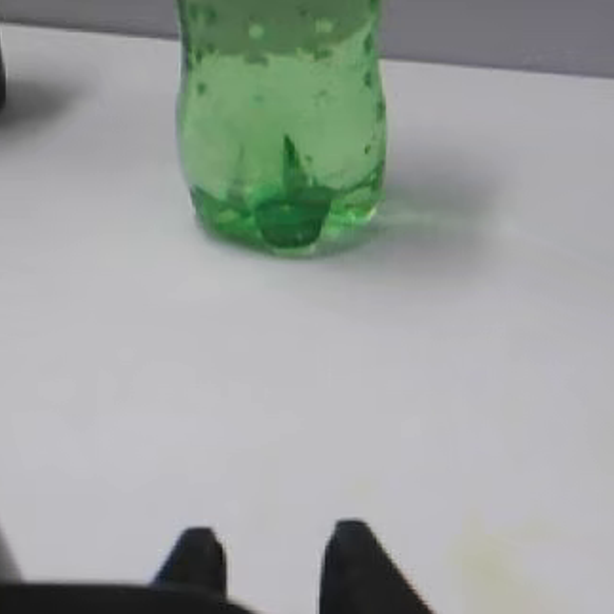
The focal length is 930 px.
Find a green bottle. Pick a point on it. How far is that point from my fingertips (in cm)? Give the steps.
Where the fingertips would meet: at (274, 604), depth: about 12.1 cm
Green bottle: at (282, 105), depth: about 24.3 cm
Ahead = object depth - fingertip depth = 24.3 - 12.1 = 12.2 cm
Right of the fingertips: about 0.1 cm
Down from the fingertips: about -10.4 cm
Straight-line distance = sqrt(ahead^2 + right^2 + down^2) = sqrt(12.2^2 + 0.1^2 + (-10.4)^2) = 16.0 cm
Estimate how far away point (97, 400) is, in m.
0.220
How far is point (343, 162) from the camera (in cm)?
25.6
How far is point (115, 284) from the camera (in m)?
0.257
